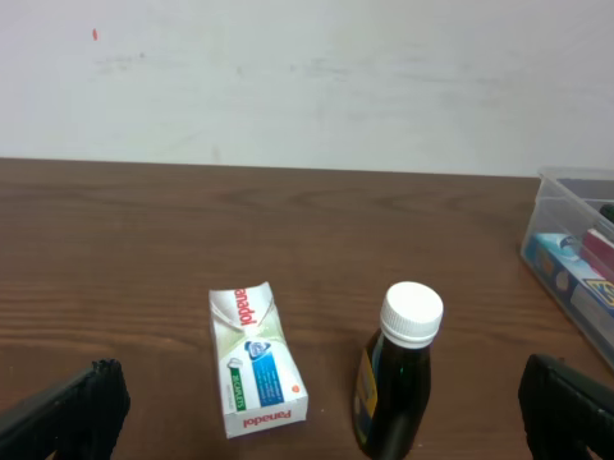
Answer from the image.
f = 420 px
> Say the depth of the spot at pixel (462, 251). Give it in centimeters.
45.8 cm
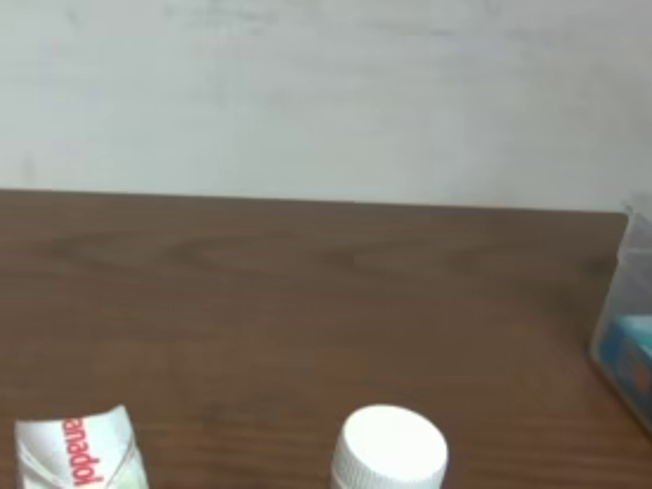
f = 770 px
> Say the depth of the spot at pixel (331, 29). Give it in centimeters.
57.8 cm
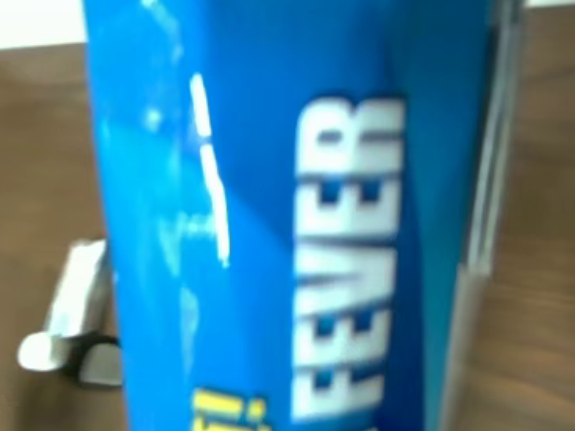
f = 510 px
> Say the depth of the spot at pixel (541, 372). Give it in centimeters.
35.6 cm
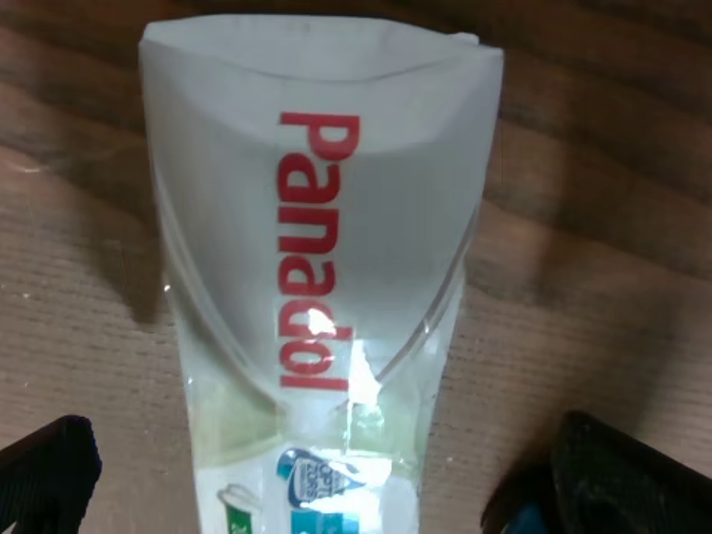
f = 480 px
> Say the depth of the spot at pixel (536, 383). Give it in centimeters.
12.9 cm
